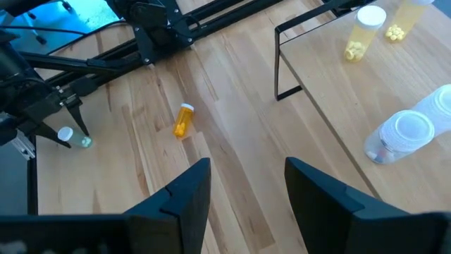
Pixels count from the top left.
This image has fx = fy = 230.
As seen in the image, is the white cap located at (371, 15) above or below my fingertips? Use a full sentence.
The white cap located at (371, 15) appears above the fingertips in the image.
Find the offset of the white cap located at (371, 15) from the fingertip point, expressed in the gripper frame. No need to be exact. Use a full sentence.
I'd say 13 centimeters to the right, 8 centimeters up and 16 centimeters forward.
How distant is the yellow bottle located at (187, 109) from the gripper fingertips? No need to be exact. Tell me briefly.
Something like 35 centimeters.
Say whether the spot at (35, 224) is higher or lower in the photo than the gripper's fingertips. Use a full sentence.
The spot at (35, 224) is lower in the photo.
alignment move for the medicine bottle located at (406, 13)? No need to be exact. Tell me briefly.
Roughly 18 centimeters to the right and 9 centimeters up.
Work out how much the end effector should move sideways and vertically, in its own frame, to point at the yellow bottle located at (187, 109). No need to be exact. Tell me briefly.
Shift 9 centimeters to the left and 7 centimeters down.
